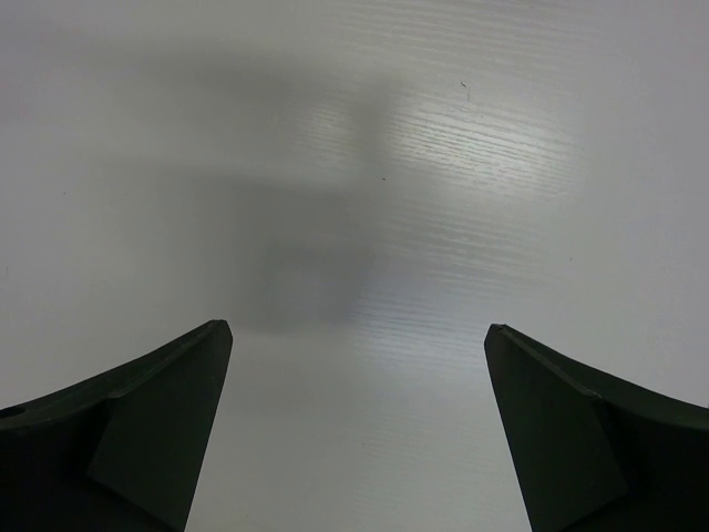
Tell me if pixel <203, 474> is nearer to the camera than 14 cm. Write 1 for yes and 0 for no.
0
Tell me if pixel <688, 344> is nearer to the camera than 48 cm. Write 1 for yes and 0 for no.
1
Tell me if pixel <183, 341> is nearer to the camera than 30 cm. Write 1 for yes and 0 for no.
1
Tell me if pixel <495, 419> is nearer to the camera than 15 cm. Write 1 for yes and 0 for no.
0
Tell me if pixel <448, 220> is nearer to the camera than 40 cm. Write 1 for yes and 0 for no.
1
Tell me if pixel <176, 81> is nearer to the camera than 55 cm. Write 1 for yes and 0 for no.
1
